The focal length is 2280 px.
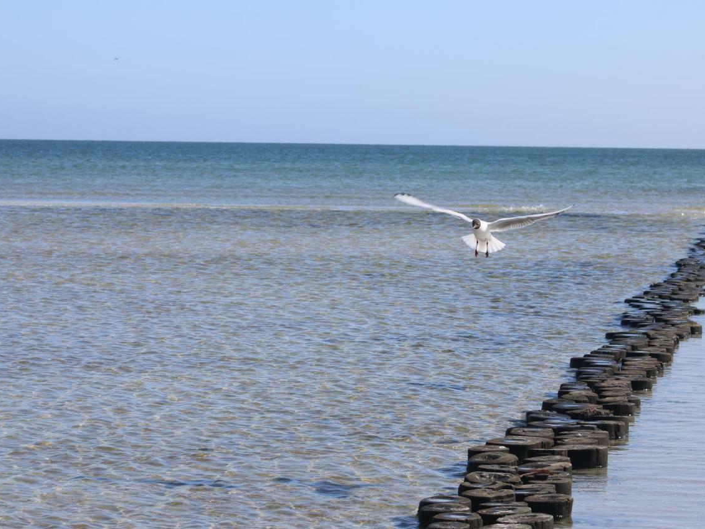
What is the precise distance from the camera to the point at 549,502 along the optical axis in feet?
58.8

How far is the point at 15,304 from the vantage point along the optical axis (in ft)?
136

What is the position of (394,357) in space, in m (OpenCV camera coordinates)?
(0.60, 1.32, 32.47)

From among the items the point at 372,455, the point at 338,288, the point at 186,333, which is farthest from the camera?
the point at 338,288

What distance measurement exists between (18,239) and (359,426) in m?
47.0

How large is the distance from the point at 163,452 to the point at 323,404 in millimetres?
4601

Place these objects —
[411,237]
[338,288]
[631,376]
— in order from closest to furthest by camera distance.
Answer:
[631,376]
[338,288]
[411,237]

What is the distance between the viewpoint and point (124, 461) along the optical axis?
21376mm

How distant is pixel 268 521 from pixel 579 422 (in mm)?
5609

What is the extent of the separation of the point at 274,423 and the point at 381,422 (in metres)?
1.16

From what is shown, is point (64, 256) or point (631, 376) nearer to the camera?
point (631, 376)

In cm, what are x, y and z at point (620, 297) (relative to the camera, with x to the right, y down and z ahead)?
(557, 70, 4746)

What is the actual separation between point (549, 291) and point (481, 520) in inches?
1262

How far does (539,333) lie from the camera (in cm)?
3770

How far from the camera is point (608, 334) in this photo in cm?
3541

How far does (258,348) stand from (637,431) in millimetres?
10454

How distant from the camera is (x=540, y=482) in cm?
1894

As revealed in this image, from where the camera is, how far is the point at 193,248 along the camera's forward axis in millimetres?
65974

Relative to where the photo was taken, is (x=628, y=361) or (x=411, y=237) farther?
(x=411, y=237)

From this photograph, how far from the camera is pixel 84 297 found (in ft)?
143

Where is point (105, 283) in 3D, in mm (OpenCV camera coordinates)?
(-5245, 409, 48603)

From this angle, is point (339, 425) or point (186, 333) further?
point (186, 333)

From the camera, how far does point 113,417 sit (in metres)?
24.7
